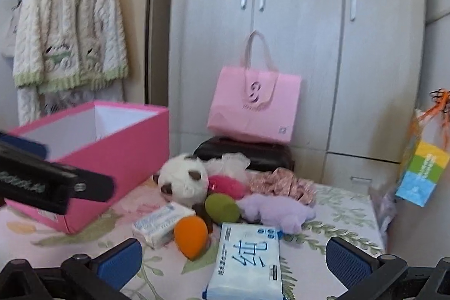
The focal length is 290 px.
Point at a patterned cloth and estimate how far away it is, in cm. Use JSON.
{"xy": [283, 184], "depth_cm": 42.8}
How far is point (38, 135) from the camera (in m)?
0.441
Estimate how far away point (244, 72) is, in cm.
103.2
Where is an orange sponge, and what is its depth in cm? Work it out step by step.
Position in the image: (191, 236)
Edge pixels: (182, 218), (201, 254)
Apparent size = sqrt((201 - 182)**2 + (254 - 218)**2) = 41 px
Real size ~ 4.9 cm
Distance = focal length * real size / apparent size = 290 * 4.9 / 41 = 34.7 cm
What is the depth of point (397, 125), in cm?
102.6
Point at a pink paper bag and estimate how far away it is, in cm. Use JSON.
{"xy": [254, 107], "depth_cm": 101.5}
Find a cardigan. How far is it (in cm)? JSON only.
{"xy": [69, 26], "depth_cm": 91.0}
